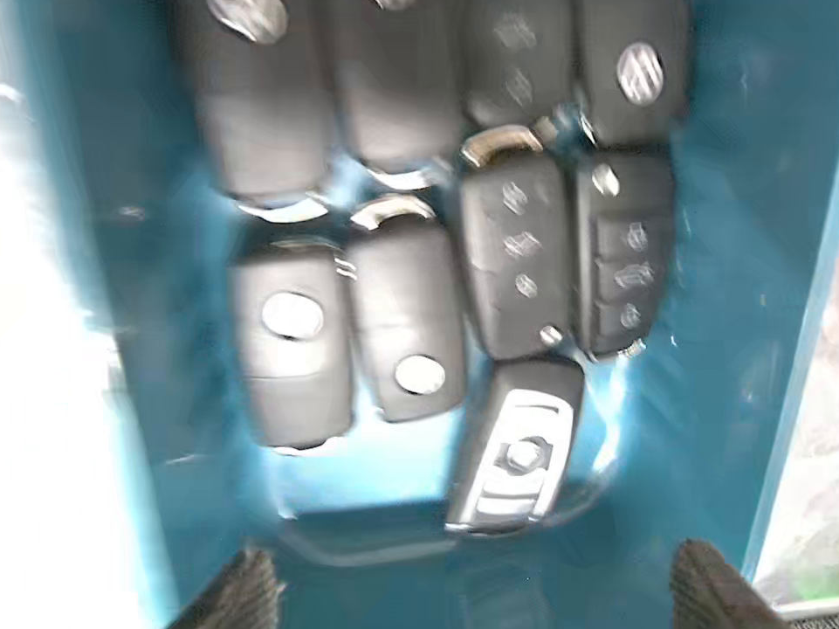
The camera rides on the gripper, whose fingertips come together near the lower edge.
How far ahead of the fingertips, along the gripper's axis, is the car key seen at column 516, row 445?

Around 3.5 in forward.

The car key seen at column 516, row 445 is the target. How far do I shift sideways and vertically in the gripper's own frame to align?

It's 0.6 in right and 2.2 in down in the gripper's frame.

